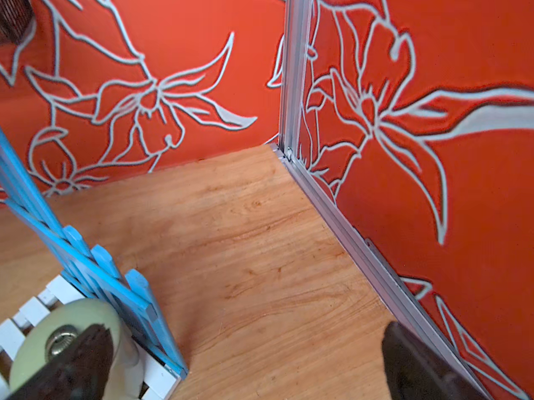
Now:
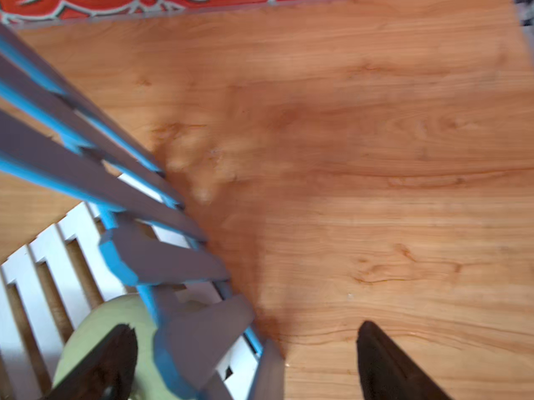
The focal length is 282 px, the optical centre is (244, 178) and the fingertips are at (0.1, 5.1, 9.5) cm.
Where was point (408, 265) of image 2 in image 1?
[253, 278]
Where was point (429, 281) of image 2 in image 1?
[266, 282]
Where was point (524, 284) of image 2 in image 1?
[312, 264]
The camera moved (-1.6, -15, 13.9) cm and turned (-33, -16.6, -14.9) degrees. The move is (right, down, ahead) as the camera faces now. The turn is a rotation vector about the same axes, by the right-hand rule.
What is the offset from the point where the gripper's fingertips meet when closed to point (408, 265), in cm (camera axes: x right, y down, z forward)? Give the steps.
Match in image 1: (253, 278)
Lens distortion: small
With the camera's turn undone = (253, 278) rotated by (33, 16.6, 14.9) degrees = (332, 122)
Shift in y = 122 − 265 = -143 px
Pixels from centre = 122 − 178 = -56 px
Depth = (focal length × move down − pixels from centre × move ahead) ÷ shift = (282 × (-15) − (-56) × 13.9) ÷ (-143) = (-4230 − (-778.4)) ÷ (-143) = -3451.6 ÷ (-143) = 24.1 cm
Right of the camera ≈ 14.0 cm
Down from the camera ≈ 7.0 cm
From the fingertips = (right, down, depth) − fingertips = (14.0, 7.0, 24.1) − (0.1, 5.1, 9.5) = (13.9, 1.9, 14.6) cm
If I closed now, would that point be between the fingertips? no
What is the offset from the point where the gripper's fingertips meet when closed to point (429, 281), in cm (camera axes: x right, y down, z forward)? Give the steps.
Match in image 1: (266, 282)
Lens distortion: small
With the camera's turn undone = (266, 282) rotated by (33, 16.6, 14.9) degrees = (344, 129)
Shift in y = 129 − 281 = -152 px
Pixels from centre = 129 − 178 = -49 px
Depth = (focal length × move down − pixels from centre × move ahead) ÷ shift = (282 × (-15) − (-49) × 13.9) ÷ (-152) = (-4230 − (-681.1)) ÷ (-152) = -3548.9 ÷ (-152) = 23.3 cm
Right of the camera ≈ 15.3 cm
Down from the camera ≈ 8.0 cm
From the fingertips = (right, down, depth) − fingertips = (15.3, 8.0, 23.3) − (0.1, 5.1, 9.5) = (15.2, 2.9, 13.8) cm
If I closed now, would that point be between the fingertips? no
